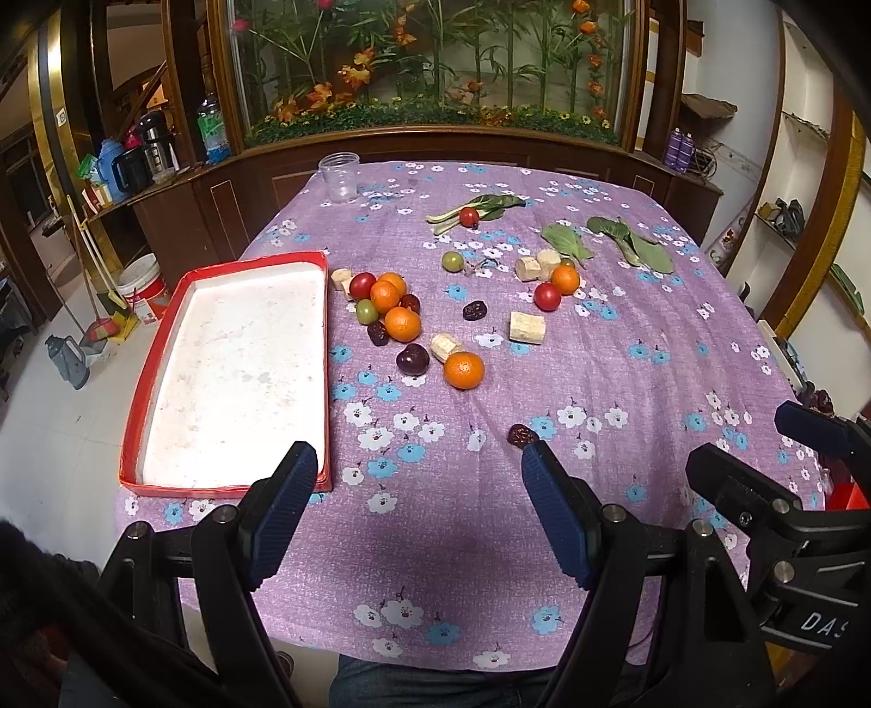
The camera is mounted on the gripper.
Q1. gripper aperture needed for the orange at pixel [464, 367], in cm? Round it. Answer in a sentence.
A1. Edge to edge, the orange at pixel [464, 367] spans 4 centimeters.

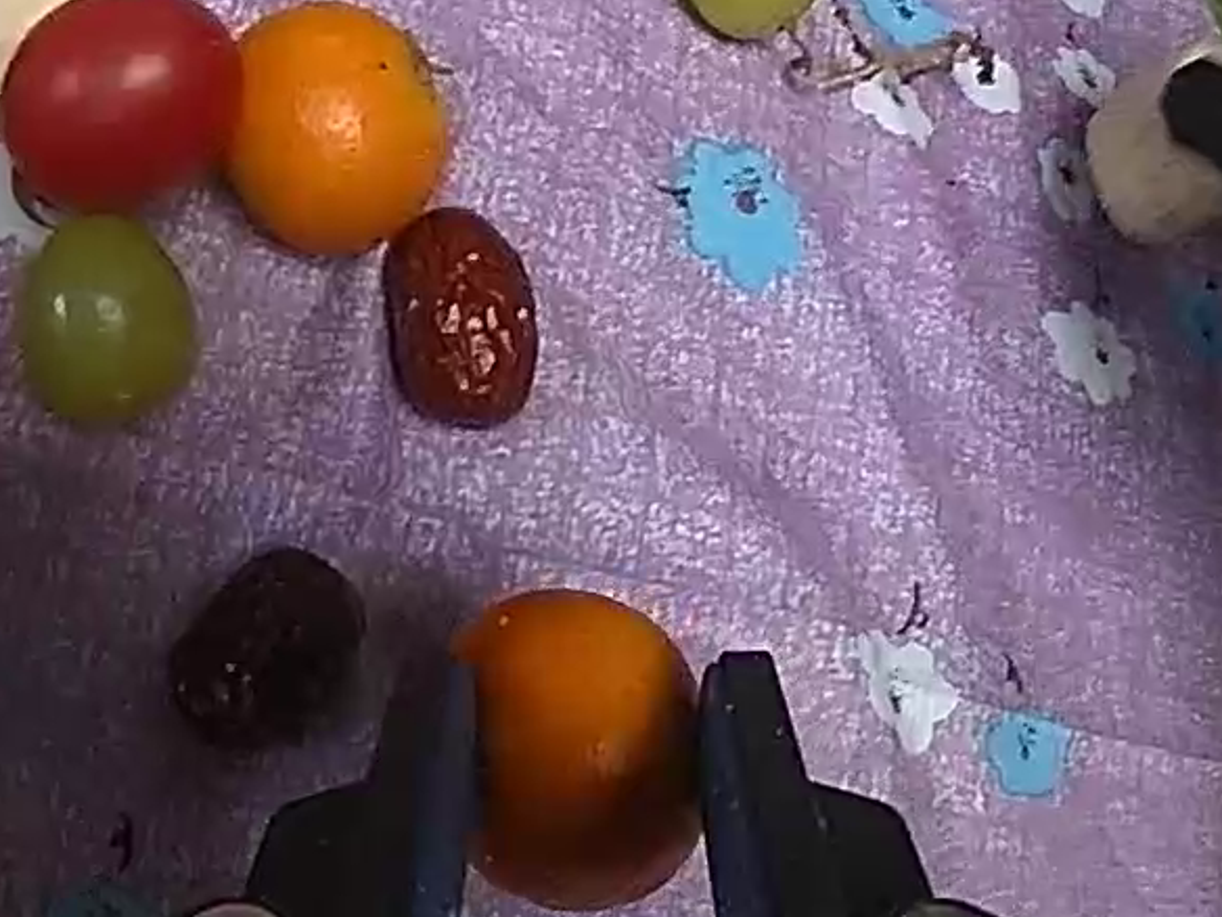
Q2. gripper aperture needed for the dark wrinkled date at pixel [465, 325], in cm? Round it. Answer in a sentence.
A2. Edge to edge, the dark wrinkled date at pixel [465, 325] spans 2 centimeters.

